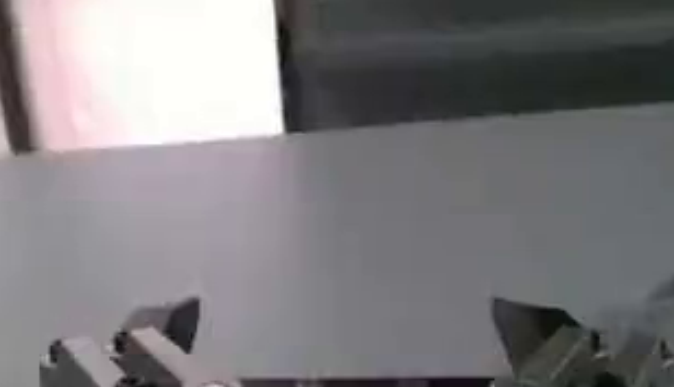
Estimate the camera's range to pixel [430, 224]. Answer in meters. 0.478 meters
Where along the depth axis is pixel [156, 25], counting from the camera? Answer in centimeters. 169.2 centimeters
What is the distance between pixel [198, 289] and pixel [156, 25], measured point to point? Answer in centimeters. 139.8 centimeters
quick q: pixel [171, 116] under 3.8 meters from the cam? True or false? true
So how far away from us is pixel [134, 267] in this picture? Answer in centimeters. 44.7 centimeters
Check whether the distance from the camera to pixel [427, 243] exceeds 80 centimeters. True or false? false
